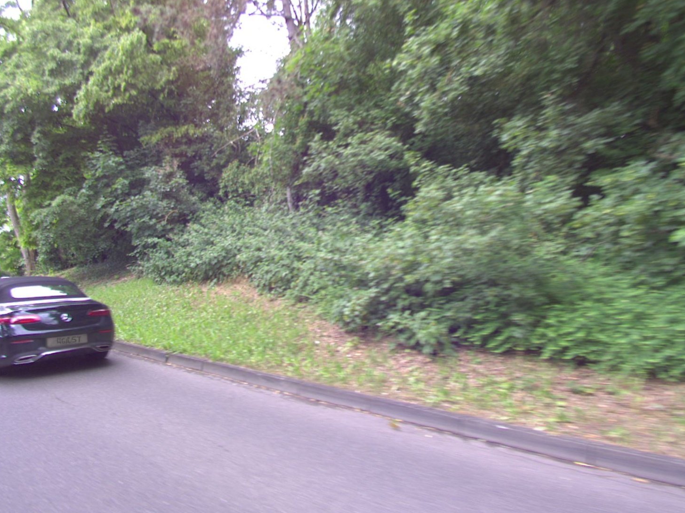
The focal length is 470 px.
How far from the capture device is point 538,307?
5669 mm

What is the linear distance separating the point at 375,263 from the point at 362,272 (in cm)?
31

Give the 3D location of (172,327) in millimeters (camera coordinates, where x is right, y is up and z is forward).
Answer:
(-3270, -1315, 8759)

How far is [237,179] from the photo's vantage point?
50.1 feet

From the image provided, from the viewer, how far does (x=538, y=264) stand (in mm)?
5812

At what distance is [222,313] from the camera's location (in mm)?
9031

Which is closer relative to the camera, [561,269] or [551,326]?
[551,326]

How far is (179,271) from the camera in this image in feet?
41.6

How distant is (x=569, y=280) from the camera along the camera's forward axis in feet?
18.7

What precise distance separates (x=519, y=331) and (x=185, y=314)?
6.59 meters

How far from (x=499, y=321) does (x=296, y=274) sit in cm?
480

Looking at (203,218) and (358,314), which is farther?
(203,218)

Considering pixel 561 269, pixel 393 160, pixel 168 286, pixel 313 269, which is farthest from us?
pixel 168 286

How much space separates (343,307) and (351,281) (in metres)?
0.39

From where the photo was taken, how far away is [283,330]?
7.58m

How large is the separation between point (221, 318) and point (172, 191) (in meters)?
7.24

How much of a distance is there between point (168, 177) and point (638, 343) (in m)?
13.0

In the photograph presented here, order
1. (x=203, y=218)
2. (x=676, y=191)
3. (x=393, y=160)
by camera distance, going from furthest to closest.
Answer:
(x=203, y=218)
(x=393, y=160)
(x=676, y=191)

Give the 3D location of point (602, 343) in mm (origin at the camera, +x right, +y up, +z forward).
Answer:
(2603, -849, 4939)

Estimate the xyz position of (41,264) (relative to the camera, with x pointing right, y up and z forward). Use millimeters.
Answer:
(-16983, -411, 25173)

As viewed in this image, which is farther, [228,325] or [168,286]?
[168,286]

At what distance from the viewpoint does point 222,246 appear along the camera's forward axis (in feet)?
37.0

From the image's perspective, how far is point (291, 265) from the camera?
952 centimetres
